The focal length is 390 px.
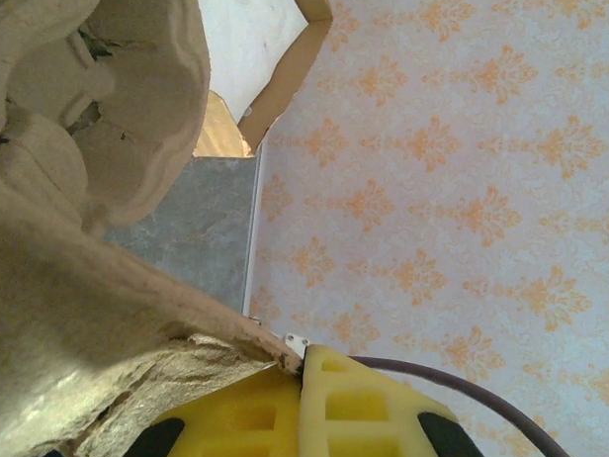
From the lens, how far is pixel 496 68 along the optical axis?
1.300ft

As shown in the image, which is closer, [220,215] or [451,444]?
[451,444]

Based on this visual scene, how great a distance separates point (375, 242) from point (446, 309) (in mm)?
102

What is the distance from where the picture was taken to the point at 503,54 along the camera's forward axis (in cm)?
39.4

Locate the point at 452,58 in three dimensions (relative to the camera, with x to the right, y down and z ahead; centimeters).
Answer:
(15.7, -18.1, 41.4)

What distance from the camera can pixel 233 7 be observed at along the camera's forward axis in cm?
30.0

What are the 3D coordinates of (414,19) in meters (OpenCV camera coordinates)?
(0.123, -0.233, 0.431)

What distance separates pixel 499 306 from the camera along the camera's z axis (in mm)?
388

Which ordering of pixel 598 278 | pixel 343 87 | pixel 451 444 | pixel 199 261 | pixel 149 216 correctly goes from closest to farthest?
pixel 451 444
pixel 149 216
pixel 199 261
pixel 598 278
pixel 343 87

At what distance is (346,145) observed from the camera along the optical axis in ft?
1.50

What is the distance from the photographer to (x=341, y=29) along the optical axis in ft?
1.52

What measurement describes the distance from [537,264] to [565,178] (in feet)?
0.28

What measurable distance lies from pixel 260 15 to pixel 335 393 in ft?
1.13

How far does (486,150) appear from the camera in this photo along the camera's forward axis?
39.8cm

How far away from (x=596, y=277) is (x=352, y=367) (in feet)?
1.24

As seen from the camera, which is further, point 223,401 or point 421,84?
point 421,84

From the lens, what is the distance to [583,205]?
363 mm

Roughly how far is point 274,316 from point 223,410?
0.42 meters

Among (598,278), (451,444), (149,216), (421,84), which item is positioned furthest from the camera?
(421,84)

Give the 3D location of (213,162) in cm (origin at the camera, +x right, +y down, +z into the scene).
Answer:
(-7.8, -5.6, 32.9)

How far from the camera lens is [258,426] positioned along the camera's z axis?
0.231 feet

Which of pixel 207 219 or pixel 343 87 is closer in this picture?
pixel 207 219

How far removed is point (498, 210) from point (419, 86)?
0.16 meters
